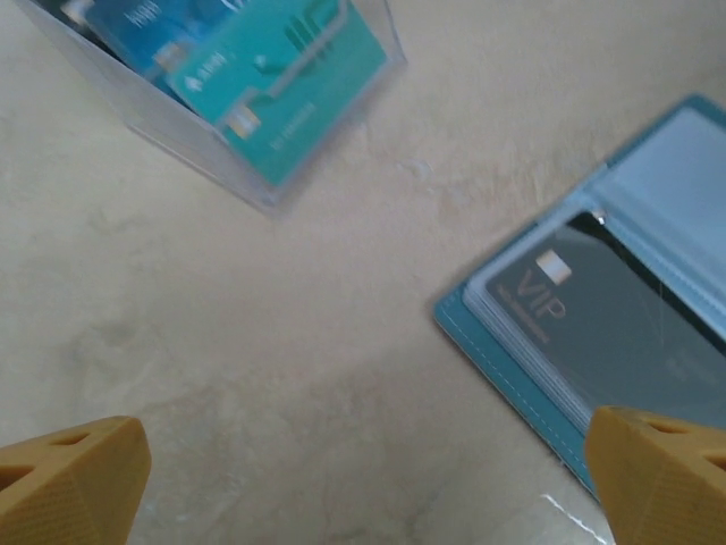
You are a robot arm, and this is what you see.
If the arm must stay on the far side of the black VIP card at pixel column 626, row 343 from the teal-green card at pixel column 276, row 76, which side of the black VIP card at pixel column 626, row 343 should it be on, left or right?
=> right
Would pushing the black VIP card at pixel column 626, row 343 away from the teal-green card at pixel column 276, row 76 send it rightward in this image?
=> yes
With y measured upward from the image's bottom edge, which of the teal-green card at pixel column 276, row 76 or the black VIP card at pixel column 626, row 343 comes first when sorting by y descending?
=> the teal-green card
